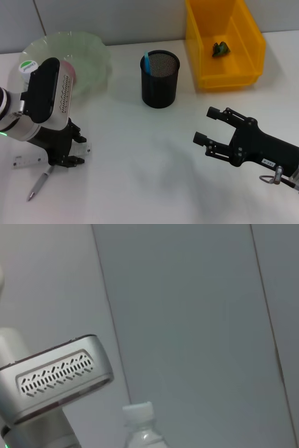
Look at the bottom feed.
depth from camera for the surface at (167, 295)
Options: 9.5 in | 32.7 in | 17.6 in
32.7 in
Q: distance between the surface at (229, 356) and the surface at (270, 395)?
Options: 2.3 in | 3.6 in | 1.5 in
3.6 in
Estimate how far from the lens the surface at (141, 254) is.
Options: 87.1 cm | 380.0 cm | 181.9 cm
87.1 cm
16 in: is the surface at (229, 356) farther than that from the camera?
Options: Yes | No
Yes
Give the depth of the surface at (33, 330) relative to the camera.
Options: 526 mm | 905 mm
905 mm
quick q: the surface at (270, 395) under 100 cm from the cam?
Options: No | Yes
Yes
